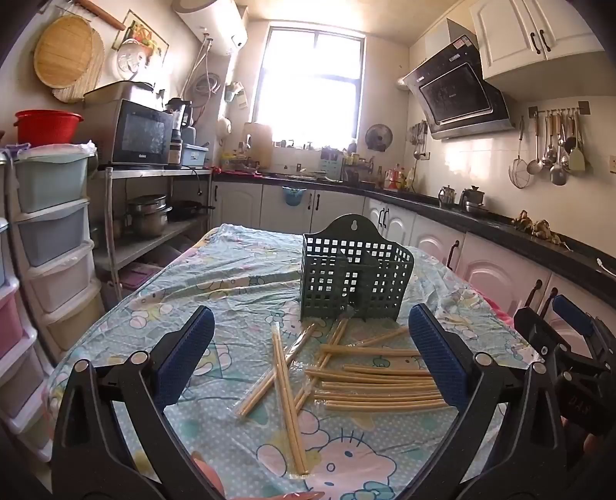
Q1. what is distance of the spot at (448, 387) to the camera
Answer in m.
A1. 0.06 metres.

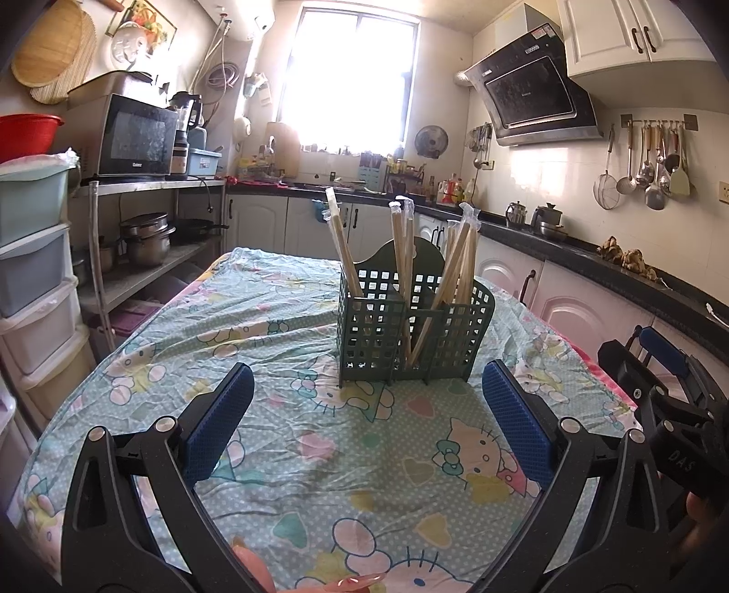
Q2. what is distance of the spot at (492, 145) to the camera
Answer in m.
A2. 1.74 metres.

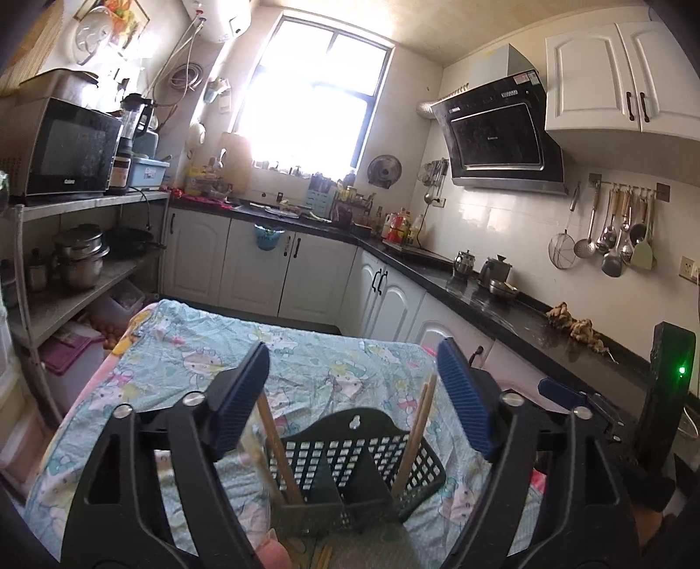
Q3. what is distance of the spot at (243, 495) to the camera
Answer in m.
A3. 0.22 metres.

